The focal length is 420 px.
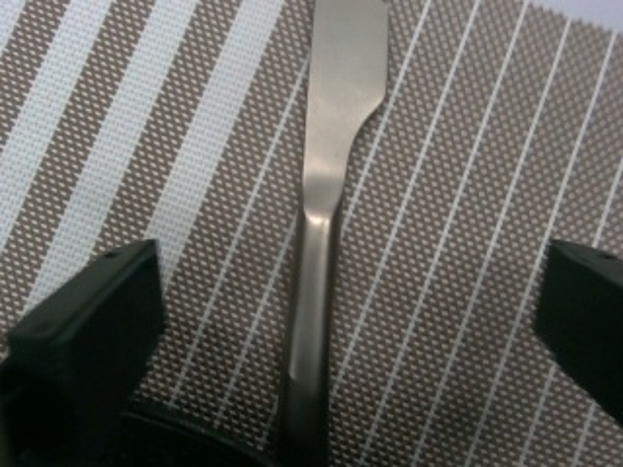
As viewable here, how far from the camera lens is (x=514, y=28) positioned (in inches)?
4.58

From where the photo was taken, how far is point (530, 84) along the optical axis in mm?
115

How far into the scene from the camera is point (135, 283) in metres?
0.074

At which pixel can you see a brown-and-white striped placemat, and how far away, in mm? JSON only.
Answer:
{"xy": [518, 137], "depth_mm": 114}

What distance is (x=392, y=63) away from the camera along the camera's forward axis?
0.379 ft

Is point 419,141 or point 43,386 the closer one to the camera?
point 43,386

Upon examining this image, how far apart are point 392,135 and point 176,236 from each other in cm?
6.3

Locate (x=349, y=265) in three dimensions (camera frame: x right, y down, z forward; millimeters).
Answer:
(10, 8, 111)

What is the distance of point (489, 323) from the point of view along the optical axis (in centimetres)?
11.1

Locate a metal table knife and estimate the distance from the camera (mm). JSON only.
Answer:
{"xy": [331, 176], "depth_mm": 111}

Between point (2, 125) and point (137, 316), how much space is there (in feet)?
0.259

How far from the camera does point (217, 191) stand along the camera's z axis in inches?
4.41

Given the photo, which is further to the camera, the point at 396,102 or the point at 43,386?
the point at 396,102

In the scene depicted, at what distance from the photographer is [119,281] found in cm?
6.9

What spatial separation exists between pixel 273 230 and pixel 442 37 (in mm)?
70

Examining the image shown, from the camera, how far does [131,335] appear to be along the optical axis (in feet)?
0.235

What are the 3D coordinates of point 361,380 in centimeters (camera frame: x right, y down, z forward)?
(1.3, 3.8, 10.9)

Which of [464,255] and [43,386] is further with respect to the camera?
[464,255]
